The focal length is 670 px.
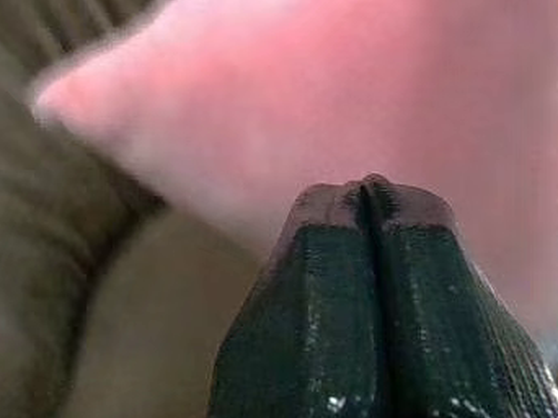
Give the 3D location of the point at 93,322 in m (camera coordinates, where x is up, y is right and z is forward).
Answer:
(-0.102, -0.167, 0.621)

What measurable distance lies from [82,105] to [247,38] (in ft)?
0.25

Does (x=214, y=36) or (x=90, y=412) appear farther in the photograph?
(x=90, y=412)

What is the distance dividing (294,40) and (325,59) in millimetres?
16

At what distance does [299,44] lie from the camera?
279mm

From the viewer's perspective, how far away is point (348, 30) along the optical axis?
28.1 cm

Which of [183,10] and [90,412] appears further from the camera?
[90,412]

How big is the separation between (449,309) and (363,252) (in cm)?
1.3

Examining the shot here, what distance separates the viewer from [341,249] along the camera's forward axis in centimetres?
7.4

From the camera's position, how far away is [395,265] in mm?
70

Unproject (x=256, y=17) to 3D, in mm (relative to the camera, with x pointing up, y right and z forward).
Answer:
(83, -9, 281)

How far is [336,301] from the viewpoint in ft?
0.22

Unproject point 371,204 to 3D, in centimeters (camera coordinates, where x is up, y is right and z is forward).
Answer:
(0.1, 1.2, 8.4)

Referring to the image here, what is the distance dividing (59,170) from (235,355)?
557 mm

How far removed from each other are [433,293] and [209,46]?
0.23m

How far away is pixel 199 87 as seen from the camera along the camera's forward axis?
0.28 meters

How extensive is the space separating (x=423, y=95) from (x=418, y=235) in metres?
0.23

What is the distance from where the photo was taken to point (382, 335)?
0.216ft

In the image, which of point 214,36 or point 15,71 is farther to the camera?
point 15,71

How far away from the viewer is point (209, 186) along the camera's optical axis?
0.29 meters

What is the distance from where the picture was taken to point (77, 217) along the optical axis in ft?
2.02
